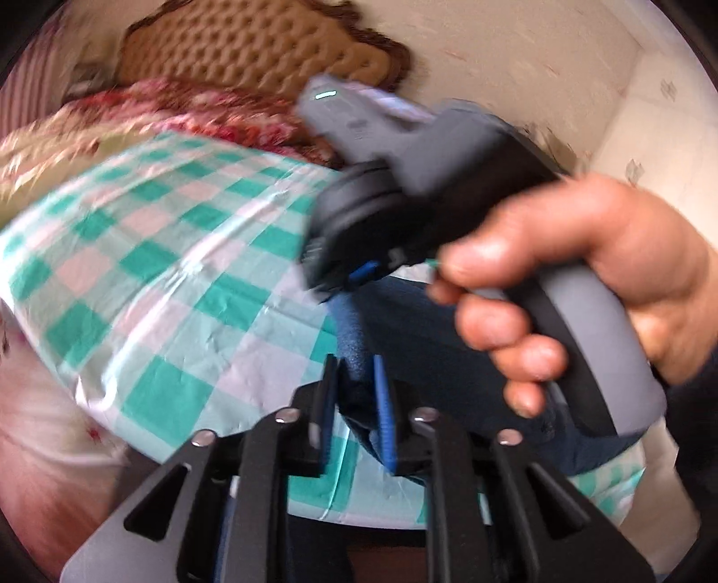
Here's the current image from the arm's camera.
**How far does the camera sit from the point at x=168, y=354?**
~0.17 meters

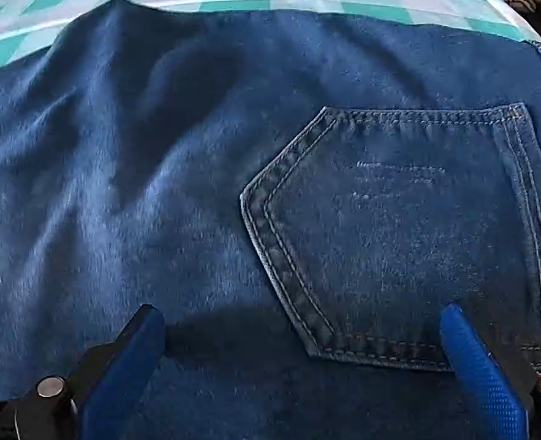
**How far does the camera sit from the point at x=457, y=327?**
~0.09 meters

